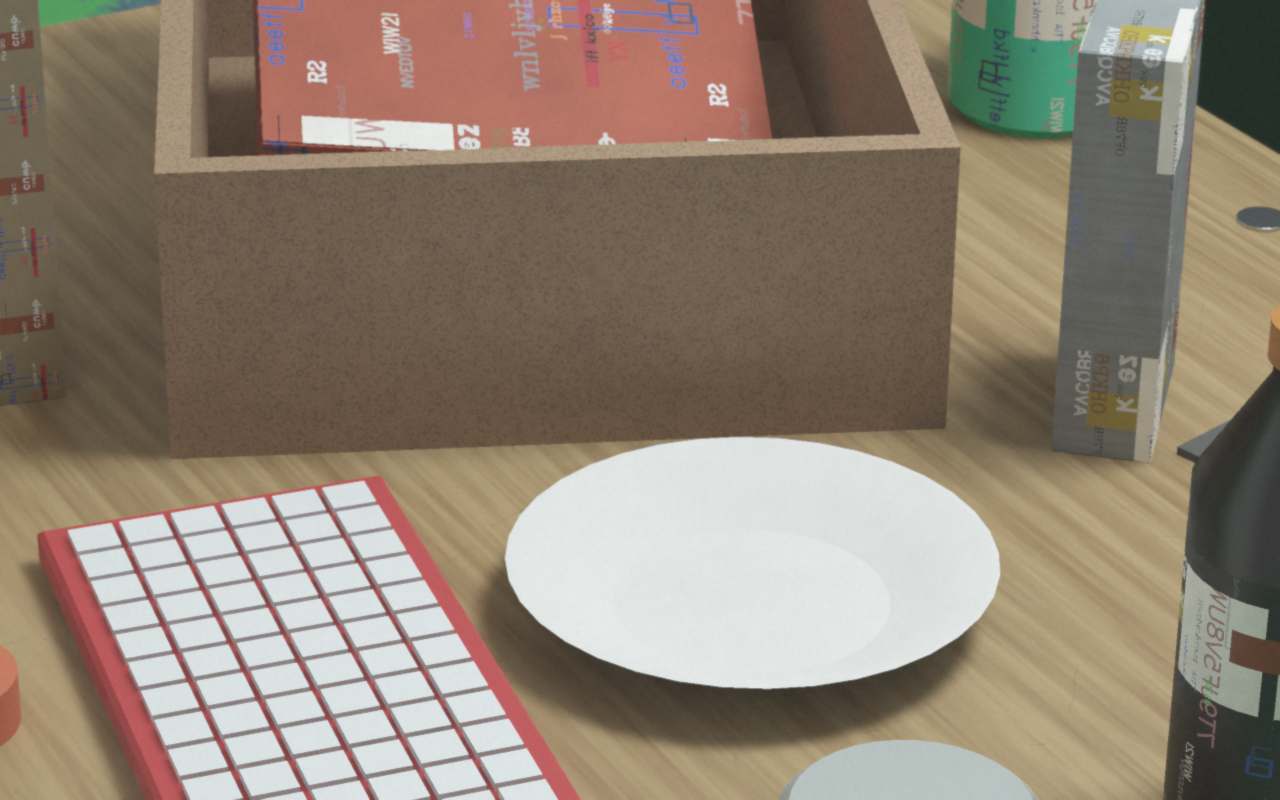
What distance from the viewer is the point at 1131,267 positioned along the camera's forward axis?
1406mm

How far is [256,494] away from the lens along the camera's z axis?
4.646 ft

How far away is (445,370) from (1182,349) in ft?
1.01

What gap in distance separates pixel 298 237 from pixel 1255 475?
416 millimetres

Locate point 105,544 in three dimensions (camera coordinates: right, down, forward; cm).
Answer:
(-19.2, 5.2, 134.9)

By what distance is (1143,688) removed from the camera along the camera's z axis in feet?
4.27

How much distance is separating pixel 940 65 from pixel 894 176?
1.257 ft

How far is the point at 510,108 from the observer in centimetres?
161.9

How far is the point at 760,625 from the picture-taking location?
1.33 meters

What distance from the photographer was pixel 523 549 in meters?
1.34

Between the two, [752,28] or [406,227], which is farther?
[752,28]

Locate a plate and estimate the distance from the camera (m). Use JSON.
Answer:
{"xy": [752, 562], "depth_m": 1.367}

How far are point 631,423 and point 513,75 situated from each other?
0.789 ft

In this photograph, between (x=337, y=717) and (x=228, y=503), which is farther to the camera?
(x=228, y=503)

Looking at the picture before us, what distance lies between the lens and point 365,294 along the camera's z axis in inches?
55.70

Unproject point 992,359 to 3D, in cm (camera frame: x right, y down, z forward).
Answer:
(14.2, -1.6, 151.8)

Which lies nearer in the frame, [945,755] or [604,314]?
[945,755]

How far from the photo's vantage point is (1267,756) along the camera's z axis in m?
1.17
